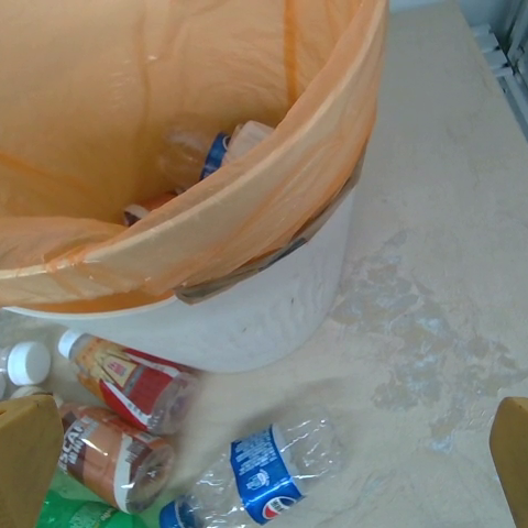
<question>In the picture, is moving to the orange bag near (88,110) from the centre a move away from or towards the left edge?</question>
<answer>towards</answer>
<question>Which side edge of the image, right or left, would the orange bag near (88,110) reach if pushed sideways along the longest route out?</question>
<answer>right</answer>
